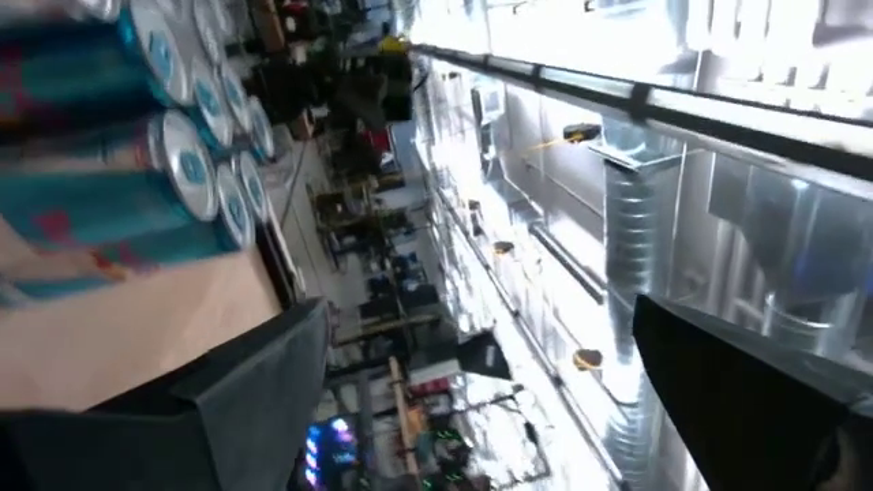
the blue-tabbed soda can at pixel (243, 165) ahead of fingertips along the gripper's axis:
8.0 in.
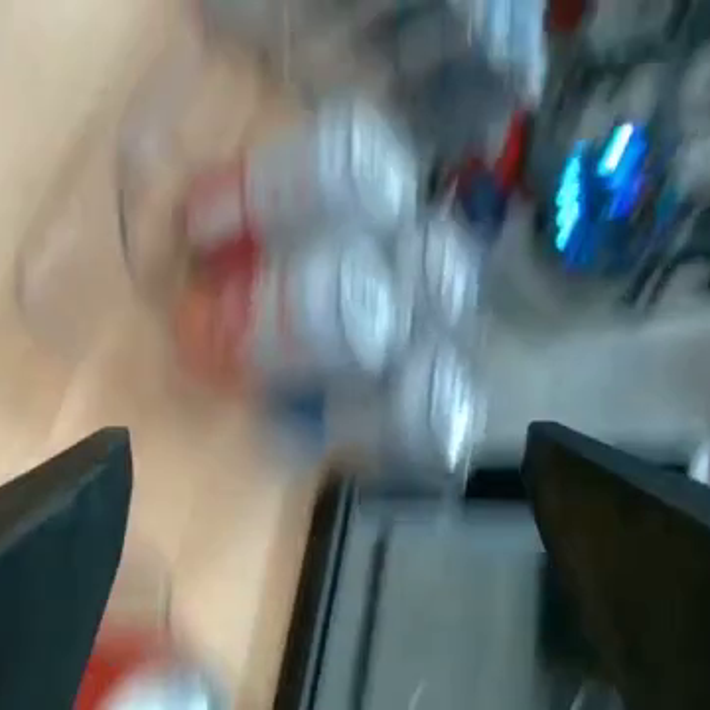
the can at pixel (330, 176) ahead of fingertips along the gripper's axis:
8.3 in.
